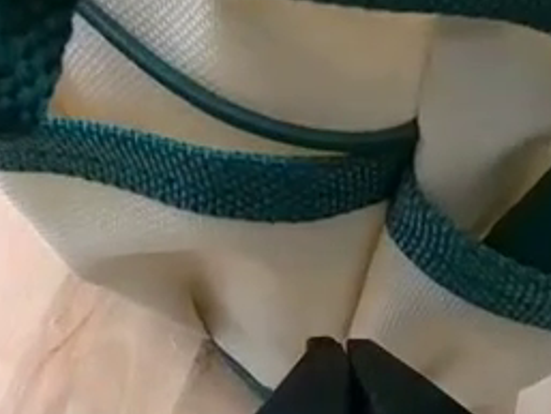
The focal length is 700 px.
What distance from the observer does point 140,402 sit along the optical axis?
0.181 metres

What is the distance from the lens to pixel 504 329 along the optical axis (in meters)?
0.100

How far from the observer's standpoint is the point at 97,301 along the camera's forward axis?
0.645 ft

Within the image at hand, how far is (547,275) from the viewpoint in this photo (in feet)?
0.298

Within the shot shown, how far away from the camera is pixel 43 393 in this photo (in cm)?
18.0

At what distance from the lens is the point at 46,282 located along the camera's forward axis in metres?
0.199

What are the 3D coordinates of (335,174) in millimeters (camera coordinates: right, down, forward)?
(8, -4, 96)

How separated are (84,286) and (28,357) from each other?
2.5cm

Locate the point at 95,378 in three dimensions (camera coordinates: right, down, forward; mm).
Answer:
(-48, 46, 183)

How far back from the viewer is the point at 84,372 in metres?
0.184

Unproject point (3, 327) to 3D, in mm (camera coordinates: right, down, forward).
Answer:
(-75, 33, 190)

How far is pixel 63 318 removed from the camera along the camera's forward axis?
19.3cm

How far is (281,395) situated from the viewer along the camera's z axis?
82 millimetres
